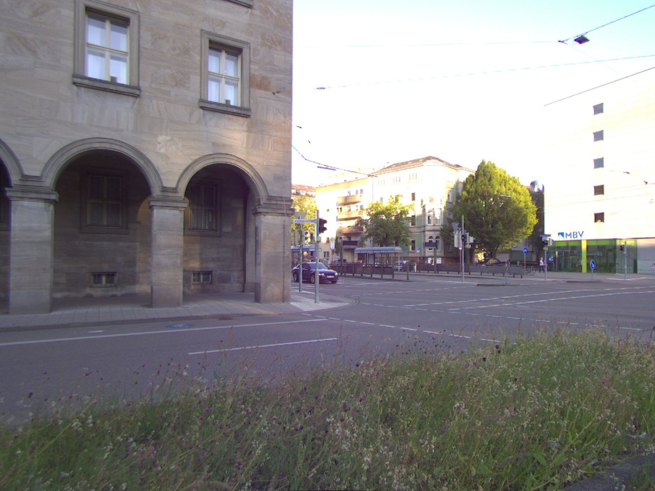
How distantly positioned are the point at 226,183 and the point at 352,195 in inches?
2227

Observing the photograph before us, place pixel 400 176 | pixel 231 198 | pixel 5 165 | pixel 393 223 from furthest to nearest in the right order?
pixel 400 176
pixel 393 223
pixel 231 198
pixel 5 165

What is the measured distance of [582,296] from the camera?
16227 millimetres

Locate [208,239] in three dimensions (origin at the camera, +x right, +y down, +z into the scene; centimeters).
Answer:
(-505, -23, 1726)

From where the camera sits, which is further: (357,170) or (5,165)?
(357,170)

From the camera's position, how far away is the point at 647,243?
150ft

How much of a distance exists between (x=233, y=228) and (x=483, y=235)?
1768 inches

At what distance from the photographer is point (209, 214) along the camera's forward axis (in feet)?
57.8

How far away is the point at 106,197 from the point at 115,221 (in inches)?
37.1

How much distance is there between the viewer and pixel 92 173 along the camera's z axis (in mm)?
15488

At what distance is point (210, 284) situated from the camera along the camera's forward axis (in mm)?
17211

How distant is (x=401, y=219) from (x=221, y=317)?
53134mm

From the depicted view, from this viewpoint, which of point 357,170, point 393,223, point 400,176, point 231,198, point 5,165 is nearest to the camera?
point 5,165

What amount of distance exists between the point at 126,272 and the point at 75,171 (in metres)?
3.97

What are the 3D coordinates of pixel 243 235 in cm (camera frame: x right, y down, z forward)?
(-370, -40, 1784)

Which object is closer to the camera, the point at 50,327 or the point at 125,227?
the point at 50,327

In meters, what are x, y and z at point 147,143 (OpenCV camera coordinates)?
(-5.74, -3.14, 12.99)

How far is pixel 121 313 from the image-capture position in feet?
37.4

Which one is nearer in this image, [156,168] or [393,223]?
[156,168]

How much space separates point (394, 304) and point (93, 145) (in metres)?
10.9

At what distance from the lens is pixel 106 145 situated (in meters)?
12.4

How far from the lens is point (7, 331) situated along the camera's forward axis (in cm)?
938

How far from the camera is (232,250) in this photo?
58.2 feet
